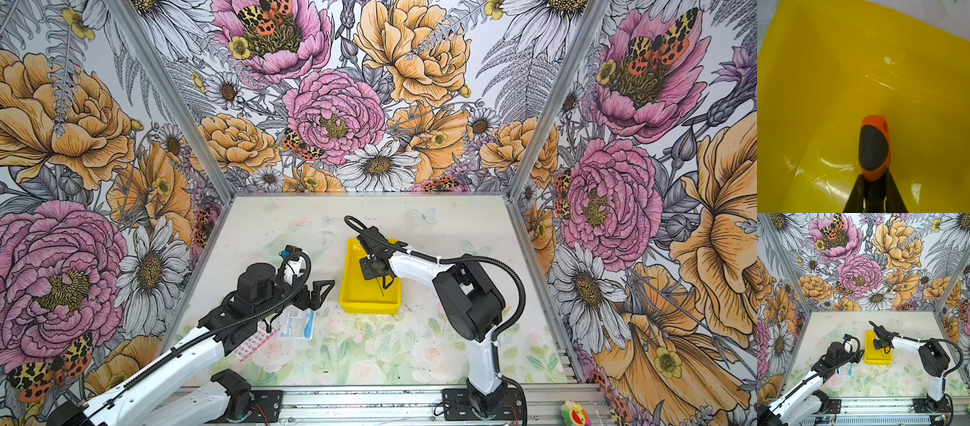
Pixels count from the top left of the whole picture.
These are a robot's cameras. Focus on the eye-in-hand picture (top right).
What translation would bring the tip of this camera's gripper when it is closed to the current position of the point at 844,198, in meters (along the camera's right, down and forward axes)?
(-0.028, 0.036, 0.032)

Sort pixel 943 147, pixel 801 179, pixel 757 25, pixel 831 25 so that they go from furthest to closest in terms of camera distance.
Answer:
pixel 757 25, pixel 801 179, pixel 943 147, pixel 831 25

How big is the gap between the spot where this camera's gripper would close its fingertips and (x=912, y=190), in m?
0.055

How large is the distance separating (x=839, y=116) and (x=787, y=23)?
0.078 meters

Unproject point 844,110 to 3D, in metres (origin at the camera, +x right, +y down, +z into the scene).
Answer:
(-0.019, 0.004, 0.127)

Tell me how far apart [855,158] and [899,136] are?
50mm

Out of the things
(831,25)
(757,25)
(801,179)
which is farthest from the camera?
(757,25)

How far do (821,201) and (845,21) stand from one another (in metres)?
0.154

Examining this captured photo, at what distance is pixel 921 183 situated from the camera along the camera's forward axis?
0.114 m

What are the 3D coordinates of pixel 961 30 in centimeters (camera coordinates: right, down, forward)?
(10.5, -7.6, 12.0)

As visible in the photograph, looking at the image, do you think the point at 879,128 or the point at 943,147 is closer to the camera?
the point at 879,128

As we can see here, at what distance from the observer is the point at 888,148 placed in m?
0.082

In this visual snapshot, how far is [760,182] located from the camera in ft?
0.298

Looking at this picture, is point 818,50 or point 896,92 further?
point 896,92

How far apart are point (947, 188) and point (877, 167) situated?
0.090 metres

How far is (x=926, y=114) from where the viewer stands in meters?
0.114

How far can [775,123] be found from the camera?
87mm

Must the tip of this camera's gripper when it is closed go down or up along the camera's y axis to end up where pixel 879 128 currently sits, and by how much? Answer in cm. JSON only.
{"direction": "up", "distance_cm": 3.9}

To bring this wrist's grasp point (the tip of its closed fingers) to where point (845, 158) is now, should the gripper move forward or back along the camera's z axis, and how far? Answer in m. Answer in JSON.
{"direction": "forward", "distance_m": 0.034}

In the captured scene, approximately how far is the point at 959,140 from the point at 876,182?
3.64 inches

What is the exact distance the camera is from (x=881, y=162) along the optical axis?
0.076 metres

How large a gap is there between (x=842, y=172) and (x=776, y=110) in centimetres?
8.3

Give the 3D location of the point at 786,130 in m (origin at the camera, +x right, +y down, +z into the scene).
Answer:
(-0.057, 0.017, 0.096)

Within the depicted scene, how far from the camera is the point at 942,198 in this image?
0.108 metres

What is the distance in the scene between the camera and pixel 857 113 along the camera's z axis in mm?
126

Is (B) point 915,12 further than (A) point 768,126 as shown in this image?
Yes

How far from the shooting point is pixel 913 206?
0.375ft
